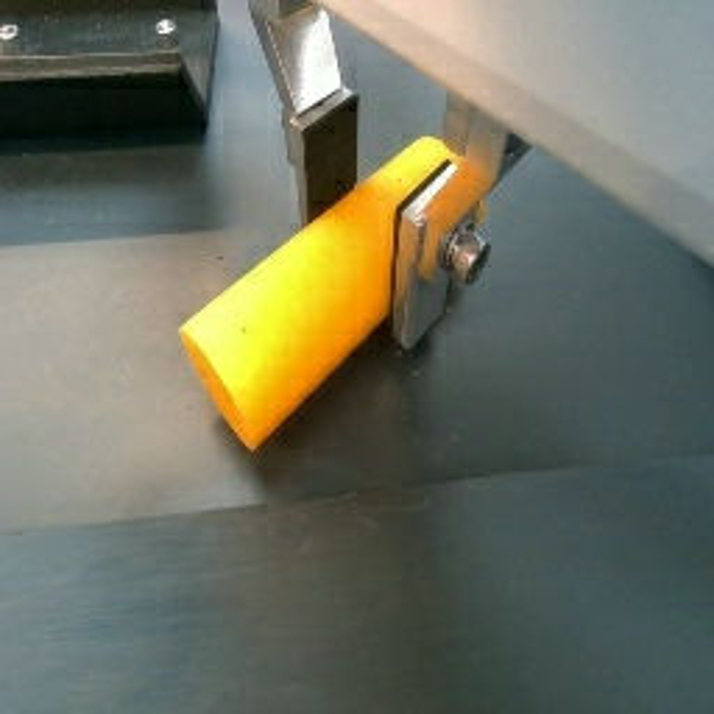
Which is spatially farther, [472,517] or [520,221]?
[520,221]

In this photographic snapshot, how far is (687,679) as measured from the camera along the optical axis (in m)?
0.062

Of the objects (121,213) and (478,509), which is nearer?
(478,509)

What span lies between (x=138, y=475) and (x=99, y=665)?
2.33 inches

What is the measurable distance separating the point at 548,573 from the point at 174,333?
0.123 metres

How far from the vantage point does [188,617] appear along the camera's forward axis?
0.079 metres

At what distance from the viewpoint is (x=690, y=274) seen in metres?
0.165

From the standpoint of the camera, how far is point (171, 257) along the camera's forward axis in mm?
163

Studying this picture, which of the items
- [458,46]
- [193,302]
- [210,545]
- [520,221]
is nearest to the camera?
[458,46]

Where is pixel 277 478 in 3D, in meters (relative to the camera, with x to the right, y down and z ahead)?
(-0.021, 0.026, 0.126)

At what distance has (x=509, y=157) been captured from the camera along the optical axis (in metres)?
0.108

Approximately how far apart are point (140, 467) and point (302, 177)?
85mm

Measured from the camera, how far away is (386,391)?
5.51 inches

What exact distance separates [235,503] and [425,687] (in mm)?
73

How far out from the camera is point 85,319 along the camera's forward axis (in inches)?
5.90

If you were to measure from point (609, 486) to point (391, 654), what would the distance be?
7.1 centimetres

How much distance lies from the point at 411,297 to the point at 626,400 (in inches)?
3.01

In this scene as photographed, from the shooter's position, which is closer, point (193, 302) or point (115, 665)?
point (115, 665)

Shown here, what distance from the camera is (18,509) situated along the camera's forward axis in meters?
0.121

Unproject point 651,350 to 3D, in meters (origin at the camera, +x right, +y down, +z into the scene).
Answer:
(0.105, -0.002, 0.149)

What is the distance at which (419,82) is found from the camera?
222mm

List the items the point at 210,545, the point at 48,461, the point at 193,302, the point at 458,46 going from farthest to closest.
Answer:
the point at 193,302, the point at 48,461, the point at 210,545, the point at 458,46

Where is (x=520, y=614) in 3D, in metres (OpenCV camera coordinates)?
(0.030, 0.033, 0.075)
